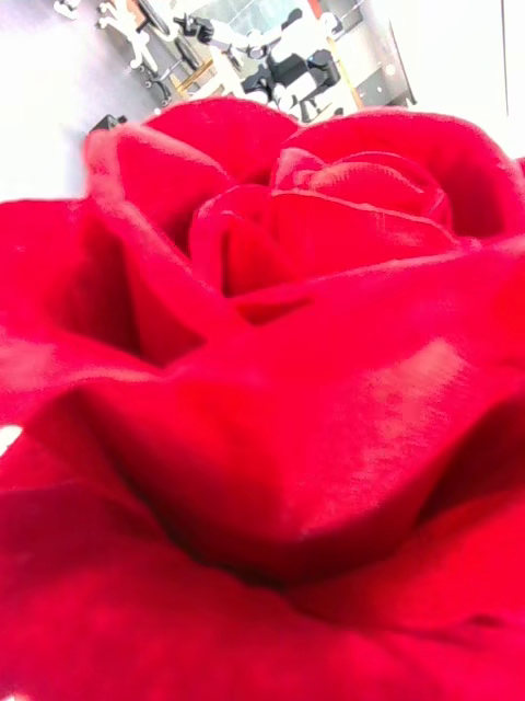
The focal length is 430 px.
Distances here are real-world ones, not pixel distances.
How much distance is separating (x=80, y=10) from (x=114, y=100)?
1057 millimetres

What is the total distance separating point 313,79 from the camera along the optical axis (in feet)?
7.481

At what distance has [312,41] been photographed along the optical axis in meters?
2.235

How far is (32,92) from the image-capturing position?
2.365 meters

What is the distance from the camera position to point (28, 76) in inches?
95.33

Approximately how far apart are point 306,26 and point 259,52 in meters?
0.360

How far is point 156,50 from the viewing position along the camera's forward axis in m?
4.515

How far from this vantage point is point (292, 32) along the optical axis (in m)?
2.258

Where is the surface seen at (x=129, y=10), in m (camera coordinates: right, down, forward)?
(-1.288, -3.360, 4.185)

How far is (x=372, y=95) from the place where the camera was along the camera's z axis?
5.669 m

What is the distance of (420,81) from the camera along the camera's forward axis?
514.1 cm

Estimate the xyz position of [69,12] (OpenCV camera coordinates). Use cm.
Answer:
(-149.9, -266.0, 333.8)

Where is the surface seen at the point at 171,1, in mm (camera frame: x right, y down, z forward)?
(-823, -3231, 3924)

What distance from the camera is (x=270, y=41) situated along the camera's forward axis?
7.810 ft
